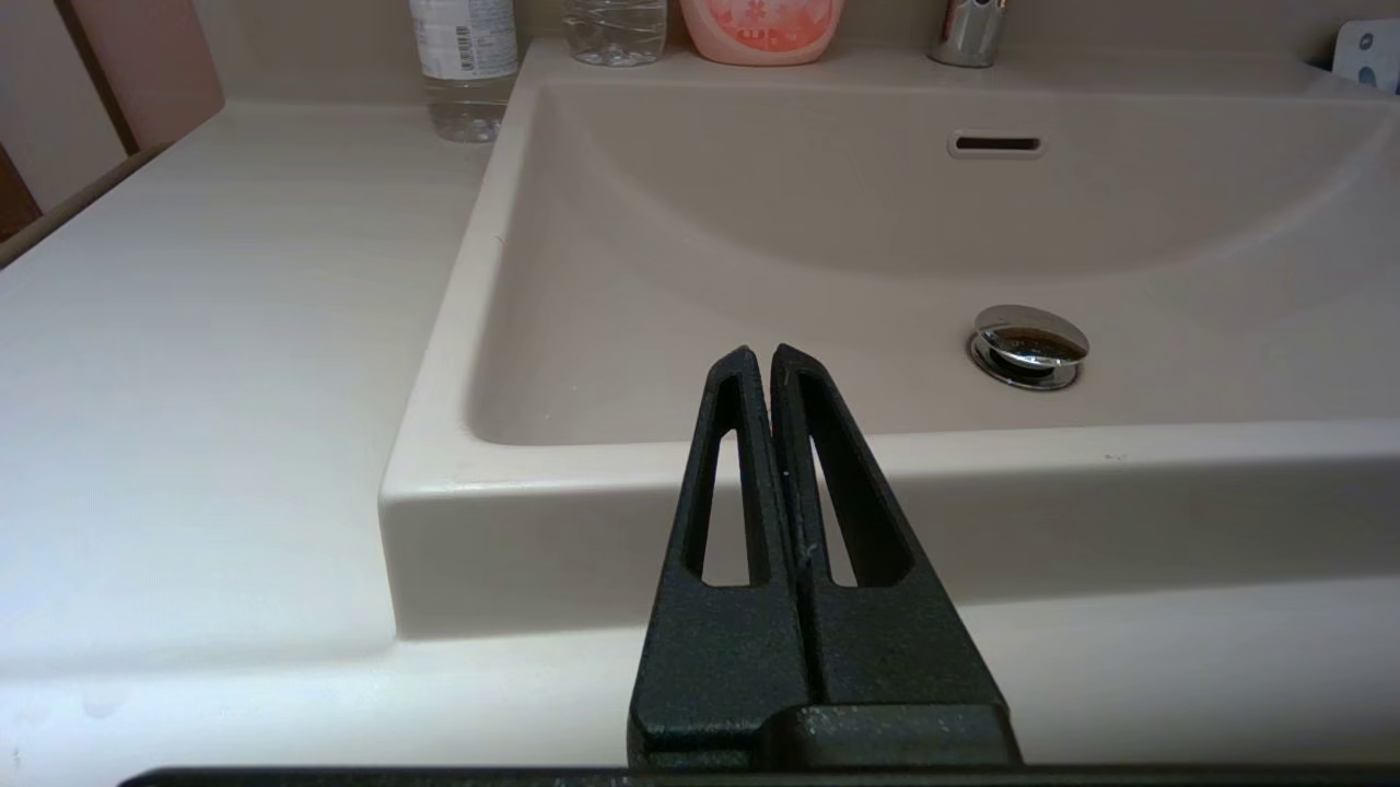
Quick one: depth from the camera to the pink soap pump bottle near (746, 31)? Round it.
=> ~44 centimetres
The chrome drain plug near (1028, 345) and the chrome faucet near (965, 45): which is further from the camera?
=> the chrome faucet
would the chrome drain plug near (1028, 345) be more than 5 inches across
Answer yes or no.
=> no
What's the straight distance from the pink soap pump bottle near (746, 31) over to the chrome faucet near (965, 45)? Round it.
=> ~15 centimetres
